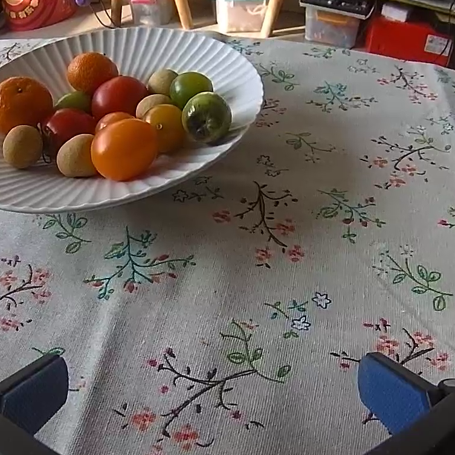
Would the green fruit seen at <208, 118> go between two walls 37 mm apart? yes
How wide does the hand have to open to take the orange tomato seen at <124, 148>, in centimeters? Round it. 4 cm
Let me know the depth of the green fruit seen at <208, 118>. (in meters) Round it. 0.23 m
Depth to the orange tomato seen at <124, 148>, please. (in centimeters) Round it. 22 cm
